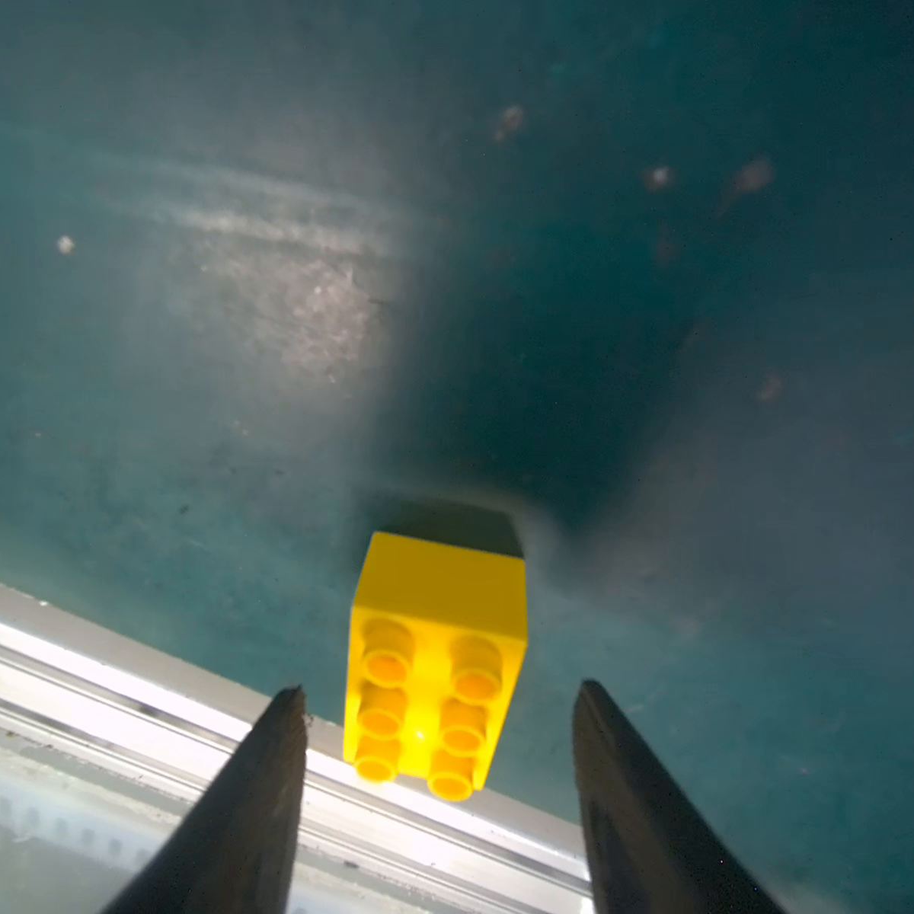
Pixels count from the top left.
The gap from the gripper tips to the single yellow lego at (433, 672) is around 0.3 in.
